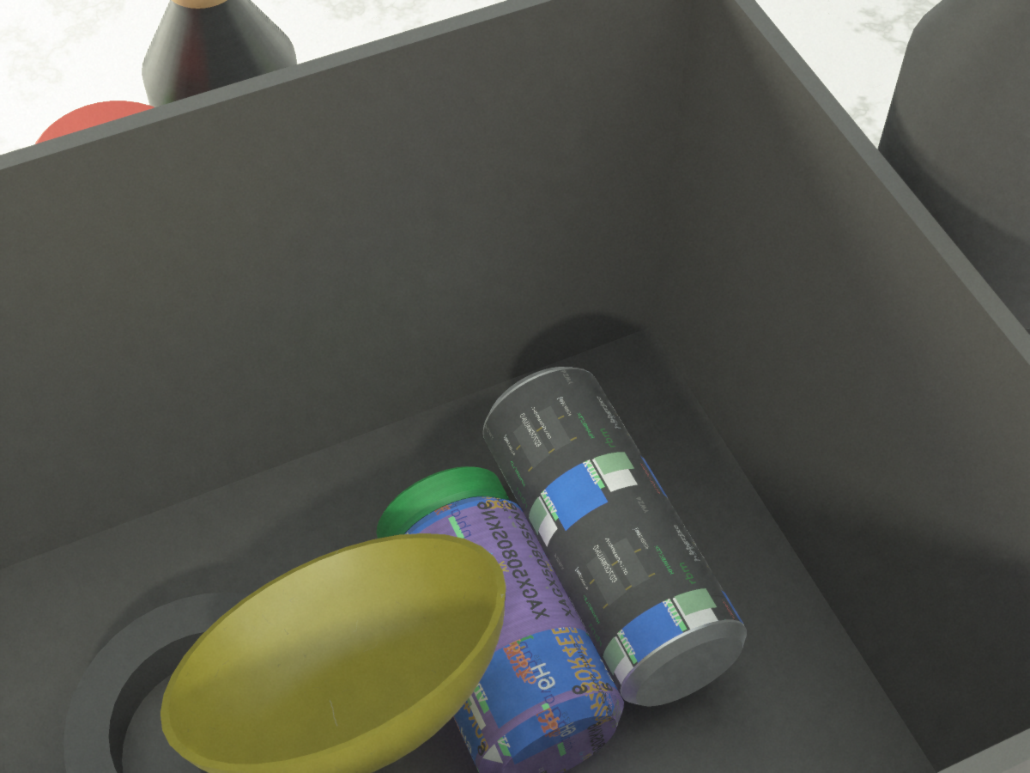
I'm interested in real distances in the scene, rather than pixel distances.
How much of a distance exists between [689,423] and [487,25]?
0.233 m

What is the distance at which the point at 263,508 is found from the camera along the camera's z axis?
0.652 metres

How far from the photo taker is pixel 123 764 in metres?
0.585

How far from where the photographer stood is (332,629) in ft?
1.844

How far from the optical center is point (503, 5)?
1.692 feet

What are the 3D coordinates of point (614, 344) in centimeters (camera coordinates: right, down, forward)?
(4.7, -2.0, 70.3)

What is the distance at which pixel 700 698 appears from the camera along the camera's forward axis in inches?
23.69

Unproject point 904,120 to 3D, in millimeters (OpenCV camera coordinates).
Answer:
(126, -86, 486)

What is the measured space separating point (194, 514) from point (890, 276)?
32.1 centimetres

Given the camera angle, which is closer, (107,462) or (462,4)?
(107,462)

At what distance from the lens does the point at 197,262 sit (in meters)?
0.542

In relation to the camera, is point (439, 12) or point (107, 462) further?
point (439, 12)

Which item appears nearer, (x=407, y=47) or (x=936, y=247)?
(x=936, y=247)

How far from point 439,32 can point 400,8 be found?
34.8 cm

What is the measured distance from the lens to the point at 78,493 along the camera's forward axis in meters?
0.617

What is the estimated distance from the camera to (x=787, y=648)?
2.016 ft

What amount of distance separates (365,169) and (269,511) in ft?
0.587
